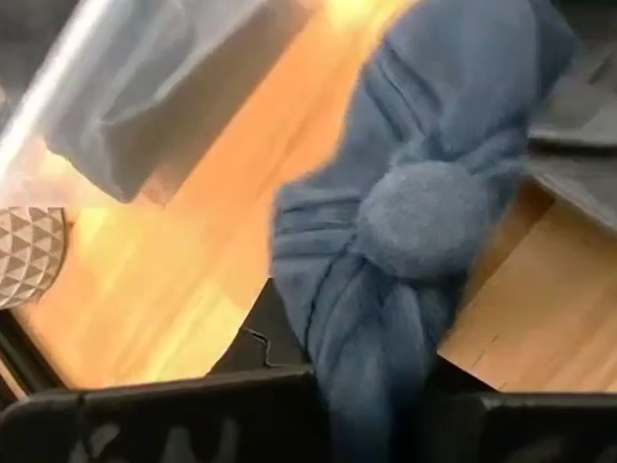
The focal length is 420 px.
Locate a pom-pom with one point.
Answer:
[428, 220]

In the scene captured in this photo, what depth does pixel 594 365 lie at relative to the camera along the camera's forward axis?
0.236m

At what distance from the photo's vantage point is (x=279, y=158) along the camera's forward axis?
312 millimetres

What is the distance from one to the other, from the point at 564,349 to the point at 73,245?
39.5 centimetres

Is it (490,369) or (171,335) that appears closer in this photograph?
(490,369)

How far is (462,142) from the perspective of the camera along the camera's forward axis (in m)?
0.084

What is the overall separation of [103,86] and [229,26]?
8.8 centimetres

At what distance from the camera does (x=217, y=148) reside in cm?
33.2

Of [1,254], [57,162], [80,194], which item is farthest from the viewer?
[1,254]

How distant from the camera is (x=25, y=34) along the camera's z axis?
29.2 cm

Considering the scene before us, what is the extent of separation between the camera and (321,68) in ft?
0.994

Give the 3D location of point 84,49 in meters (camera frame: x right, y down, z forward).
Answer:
(-0.100, -0.081, 0.181)

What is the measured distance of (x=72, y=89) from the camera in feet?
0.635

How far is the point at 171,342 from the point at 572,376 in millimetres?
283

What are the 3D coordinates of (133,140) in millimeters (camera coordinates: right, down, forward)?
(-111, -57, 260)

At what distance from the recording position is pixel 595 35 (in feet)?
0.751

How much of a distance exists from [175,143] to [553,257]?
0.257 meters

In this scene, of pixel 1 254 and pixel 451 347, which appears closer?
pixel 451 347
